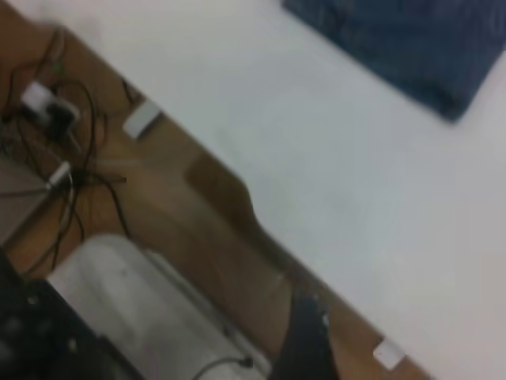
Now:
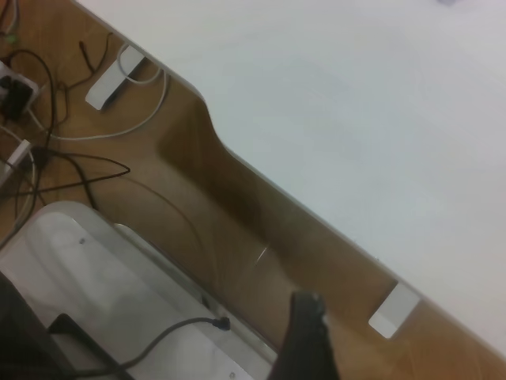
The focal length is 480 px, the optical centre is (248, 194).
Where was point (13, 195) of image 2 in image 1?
[51, 211]
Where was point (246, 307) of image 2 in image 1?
[259, 331]
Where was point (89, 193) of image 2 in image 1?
[120, 214]
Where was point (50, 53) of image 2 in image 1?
[92, 81]
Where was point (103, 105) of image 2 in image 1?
[139, 134]
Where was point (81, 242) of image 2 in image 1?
[123, 274]
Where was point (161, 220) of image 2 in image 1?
[185, 244]
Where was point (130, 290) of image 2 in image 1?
[162, 319]
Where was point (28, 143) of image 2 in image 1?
[67, 165]
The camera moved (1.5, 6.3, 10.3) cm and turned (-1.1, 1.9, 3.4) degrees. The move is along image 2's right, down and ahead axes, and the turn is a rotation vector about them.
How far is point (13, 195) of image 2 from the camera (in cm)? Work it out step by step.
In image 1: (51, 211)
Lens distortion: small
Corrected for the turn = (51, 211) rotated by (1.1, -1.9, -3.4) degrees = (33, 214)
Parallax in x = 33 - 13 = 20 px
Pixels from centre = 33 - 248 = -215 px
Depth = (focal length · move right - pixels from centre · move ahead) / parallax = (480 · 1.5 - (-215) · 10.3) / 20 = (720 - (-2214.5)) / 20 = 2934.5 / 20 = 146.7 cm
